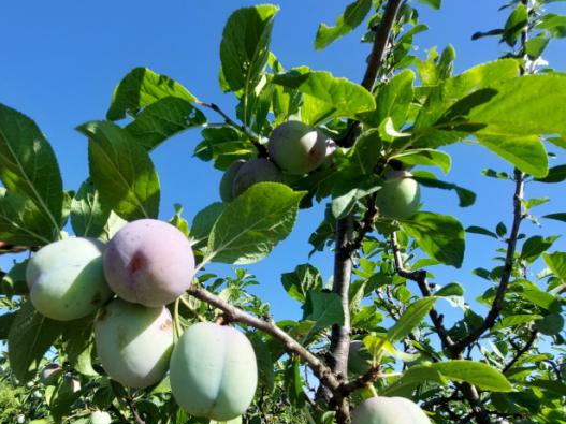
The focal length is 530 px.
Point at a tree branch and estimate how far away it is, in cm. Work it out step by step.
Location: (271, 332)
Edge pixels: (191, 286), (339, 381)
Size in the image = √((339 − 191)² + (381 − 286)²) = 176 px
Real size ≈ 9.2 cm
Distance = focal length × real size ÷ size in the image = 530 × 9.2 ÷ 176 = 27.7 cm
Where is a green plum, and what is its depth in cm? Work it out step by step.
Location: (213, 371)
Edge pixels: (205, 322), (220, 421)
Size in the image = √((220 − 205)² + (421 − 322)²) = 100 px
Real size ≈ 4.7 cm
Distance = focal length × real size ÷ size in the image = 530 × 4.7 ÷ 100 = 24.9 cm
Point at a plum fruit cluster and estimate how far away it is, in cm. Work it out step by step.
Location: (145, 316)
Edge pixels: (53, 243), (248, 404)
Size in the image = √((248 − 53)² + (404 − 243)²) = 253 px
Real size ≈ 11.8 cm
Distance = focal length × real size ÷ size in the image = 530 × 11.8 ÷ 253 = 24.7 cm
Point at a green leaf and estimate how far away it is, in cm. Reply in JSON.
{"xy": [22, 157], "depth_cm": 25.8}
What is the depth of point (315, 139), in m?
0.380
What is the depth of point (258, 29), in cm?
34.4
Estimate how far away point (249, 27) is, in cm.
34.4
